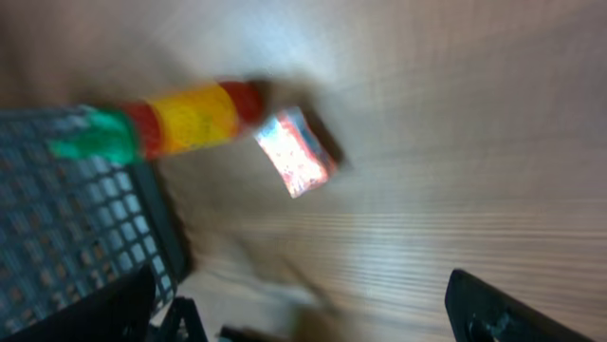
> How far is the surface at (403,75) from me, looking through this camera? In millimeters, please. Roughly is fine.
Approximately 249 mm
> The surface at (26,183): less than 200 mm from camera?
No
> Depth of the surface at (599,165) from the viewer? In millimeters, please. Roughly is fine.
Approximately 202 mm
> How far does the surface at (127,85) lie from the point of view of this shot? In millimeters, please. Roughly is fine.
Approximately 460 mm
> i need the depth for the surface at (418,326)
In millimeters, please. Roughly is fine.
Approximately 326 mm
> Say which is nearer to the lens: the surface at (54,283) or the surface at (408,253).
The surface at (408,253)
> If you stretched a string from the surface at (127,85) straight to the surface at (418,326), how long would it be? In millimeters, please. Roughly is fine.
Approximately 504 mm
